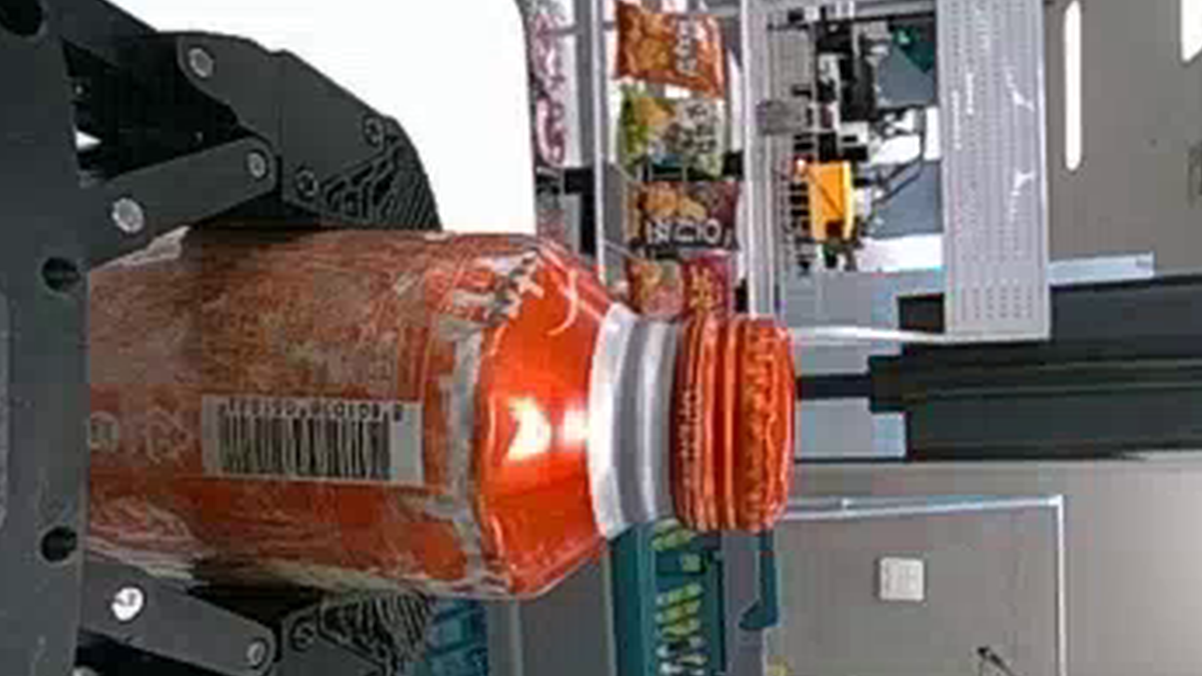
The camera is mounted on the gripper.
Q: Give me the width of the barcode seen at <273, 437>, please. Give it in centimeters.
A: 1.2 centimeters
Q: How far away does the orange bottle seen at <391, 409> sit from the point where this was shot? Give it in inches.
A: 4.5 inches
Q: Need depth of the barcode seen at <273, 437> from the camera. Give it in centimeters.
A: 11.8 centimeters
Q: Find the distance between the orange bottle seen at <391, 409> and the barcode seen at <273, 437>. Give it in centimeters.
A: 2.2 centimeters
